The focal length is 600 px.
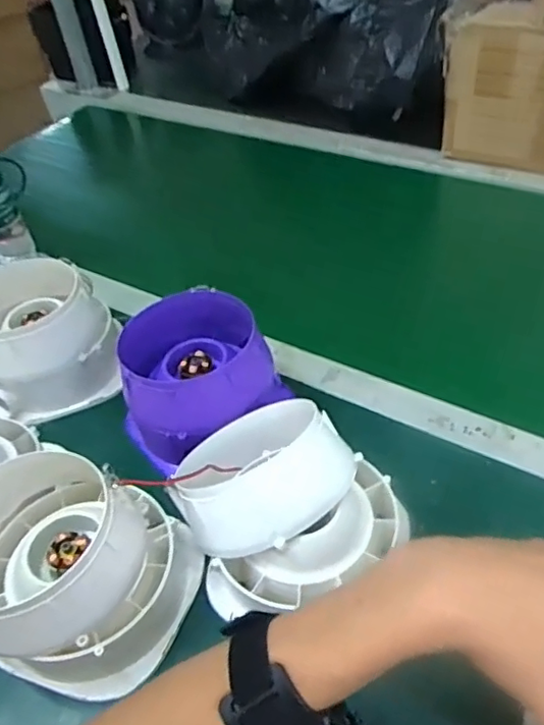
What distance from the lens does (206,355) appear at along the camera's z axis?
518 mm

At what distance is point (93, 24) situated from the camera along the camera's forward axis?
3.675 feet

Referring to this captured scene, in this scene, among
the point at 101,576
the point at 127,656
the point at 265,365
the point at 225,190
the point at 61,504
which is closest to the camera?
the point at 101,576

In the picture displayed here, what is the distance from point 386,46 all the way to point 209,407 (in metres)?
0.588

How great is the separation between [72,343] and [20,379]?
6.3cm

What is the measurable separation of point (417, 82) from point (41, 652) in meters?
0.767

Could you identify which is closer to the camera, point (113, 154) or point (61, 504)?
point (61, 504)

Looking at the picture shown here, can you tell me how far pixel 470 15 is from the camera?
0.727m

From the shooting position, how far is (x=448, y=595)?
0.247 meters

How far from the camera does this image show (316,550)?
38.0 cm

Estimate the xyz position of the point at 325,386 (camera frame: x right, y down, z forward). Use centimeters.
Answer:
(5.1, 2.4, 56.1)

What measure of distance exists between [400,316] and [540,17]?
45.5 cm

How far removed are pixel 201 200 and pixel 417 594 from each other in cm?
136.3

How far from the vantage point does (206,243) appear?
5.013 feet

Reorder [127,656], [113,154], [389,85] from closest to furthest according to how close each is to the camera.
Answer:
[127,656] → [389,85] → [113,154]

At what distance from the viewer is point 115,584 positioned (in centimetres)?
37.0

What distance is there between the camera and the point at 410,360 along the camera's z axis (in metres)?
1.021

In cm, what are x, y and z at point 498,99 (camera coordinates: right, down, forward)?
(28.5, -32.7, 76.0)

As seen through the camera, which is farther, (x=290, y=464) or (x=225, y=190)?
(x=225, y=190)

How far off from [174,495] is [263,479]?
7.3 centimetres

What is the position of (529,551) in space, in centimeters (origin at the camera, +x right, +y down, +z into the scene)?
(11.8, 8.7, 26.3)

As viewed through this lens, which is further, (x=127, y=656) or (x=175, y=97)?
(x=175, y=97)

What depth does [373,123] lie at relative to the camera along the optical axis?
91.8cm
